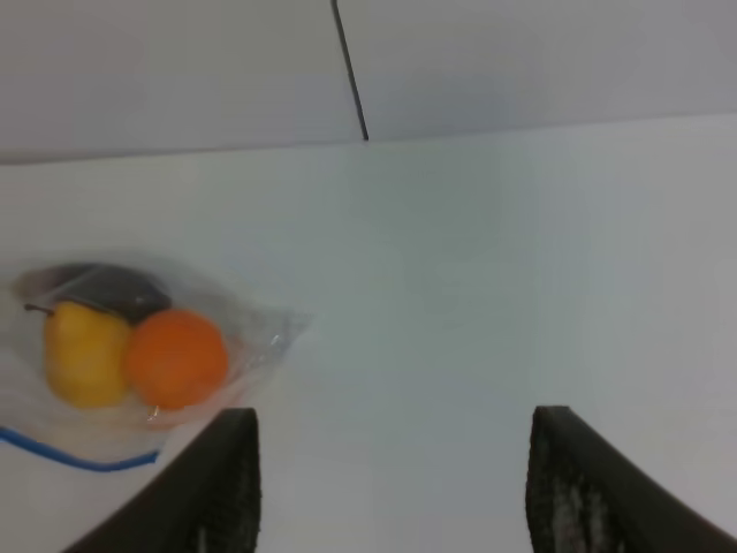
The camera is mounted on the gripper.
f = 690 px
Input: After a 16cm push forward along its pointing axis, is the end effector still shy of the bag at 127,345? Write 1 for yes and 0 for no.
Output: 1
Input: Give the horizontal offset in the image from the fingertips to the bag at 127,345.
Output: The lateral move that lines the hand up with the bag at 127,345 is 18.1cm left.
